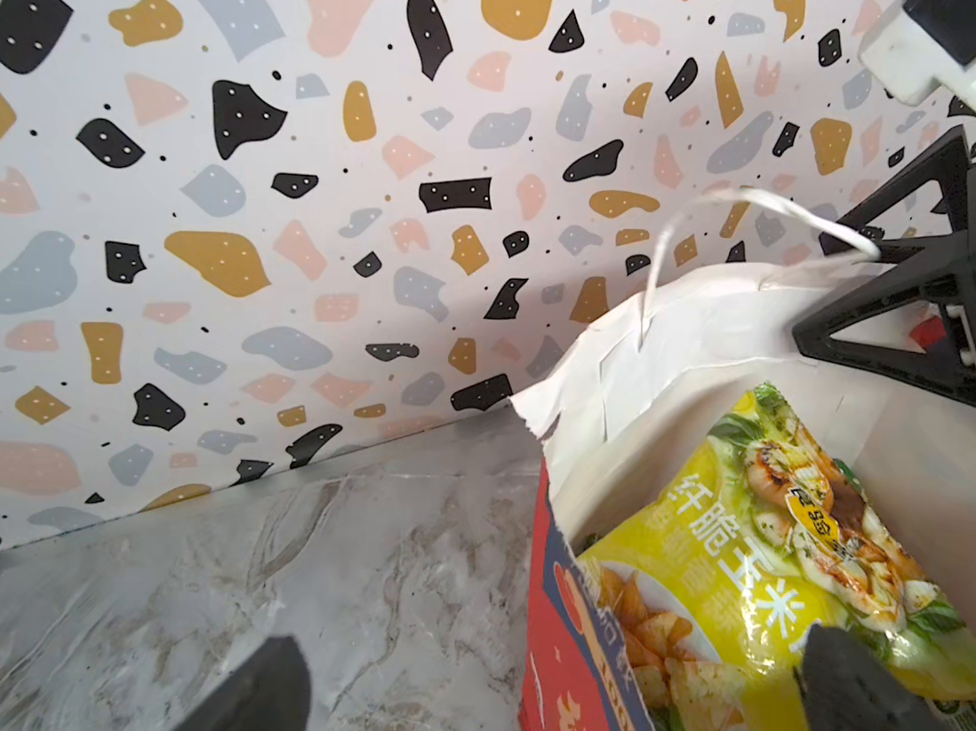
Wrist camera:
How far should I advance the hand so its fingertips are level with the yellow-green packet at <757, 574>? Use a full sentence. Only counting the approach direction, the yellow-green packet at <757, 574> is forward of the fingertip plane by 10.4 cm.
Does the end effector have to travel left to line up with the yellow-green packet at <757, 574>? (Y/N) N.
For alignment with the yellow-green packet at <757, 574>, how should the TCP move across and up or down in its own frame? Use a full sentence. The alignment correction needed for the yellow-green packet at <757, 574> in the tool frame is 7.7 cm right and 9.8 cm down.
